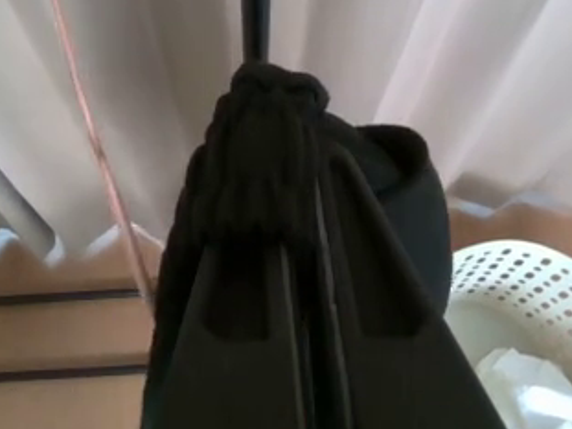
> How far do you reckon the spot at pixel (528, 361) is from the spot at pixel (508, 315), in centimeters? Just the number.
11.7
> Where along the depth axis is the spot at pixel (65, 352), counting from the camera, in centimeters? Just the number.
127.5
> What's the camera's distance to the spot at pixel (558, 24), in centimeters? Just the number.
77.6
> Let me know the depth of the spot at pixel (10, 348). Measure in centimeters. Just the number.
126.9
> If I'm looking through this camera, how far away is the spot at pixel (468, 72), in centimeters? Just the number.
88.7
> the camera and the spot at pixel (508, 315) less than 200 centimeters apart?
Yes
